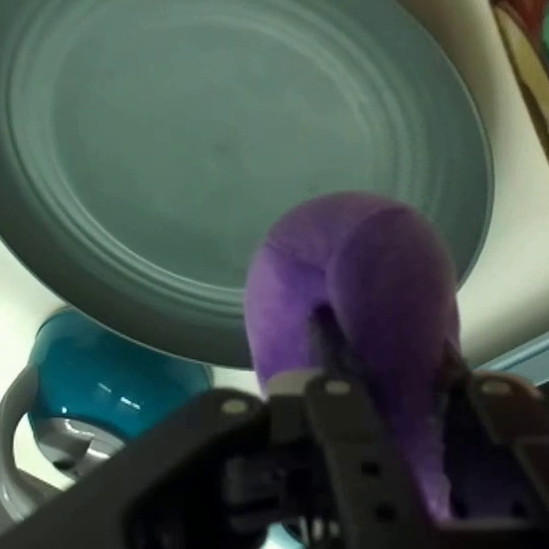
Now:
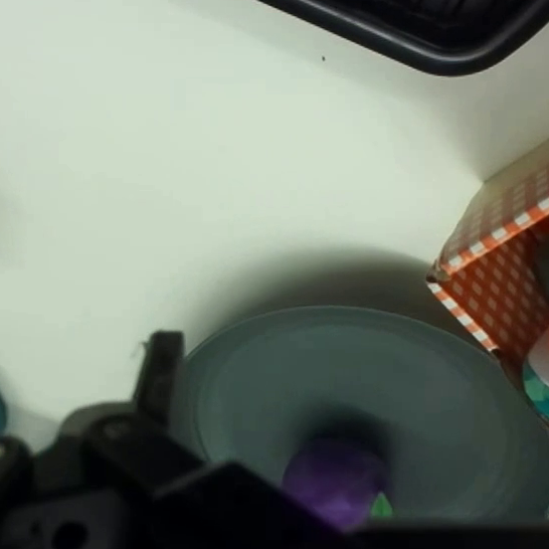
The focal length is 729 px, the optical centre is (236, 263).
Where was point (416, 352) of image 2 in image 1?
[334, 57]
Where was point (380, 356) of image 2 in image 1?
[282, 56]
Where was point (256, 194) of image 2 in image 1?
out of view
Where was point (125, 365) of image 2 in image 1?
out of view
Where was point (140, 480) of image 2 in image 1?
on the gripper
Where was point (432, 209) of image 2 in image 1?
out of view
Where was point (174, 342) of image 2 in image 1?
on the gripper
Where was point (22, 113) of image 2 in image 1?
out of view
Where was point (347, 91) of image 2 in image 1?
out of view
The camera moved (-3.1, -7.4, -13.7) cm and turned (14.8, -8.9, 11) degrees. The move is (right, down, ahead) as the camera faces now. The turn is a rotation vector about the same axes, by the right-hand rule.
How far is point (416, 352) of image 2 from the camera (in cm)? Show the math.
Same point in image 1: (334, 57)
Lens distortion: small
With the camera's turn undone = (334, 57) rotated by (-14.8, 8.9, -11) degrees = (423, 221)
Disparity in y = 221 − 352 = -131 px
Pixels from centre = 221 − 263 = -42 px
Depth = (focal length × move down − pixels from centre × move ahead) ÷ disparity = (729 × (-7.4) − (-42) × (-13.7)) ÷ (-131) = (-5394.6 − 575.4) ÷ (-131) = -5970 ÷ (-131) = 45.6 cm
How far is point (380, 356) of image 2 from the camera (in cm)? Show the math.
Same point in image 1: (282, 56)
Lens distortion: small
With the camera's turn undone = (282, 56) rotated by (-14.8, 8.9, -11) degrees = (371, 231)
Disparity in y = 231 − 356 = -125 px
Pixels from centre = 231 − 263 = -32 px
Depth = (focal length × move down − pixels from centre × move ahead) ÷ disparity = (729 × (-7.4) − (-32) × (-13.7)) ÷ (-125) = (-5394.6 − 438.4) ÷ (-125) = -5833 ÷ (-125) = 46.7 cm
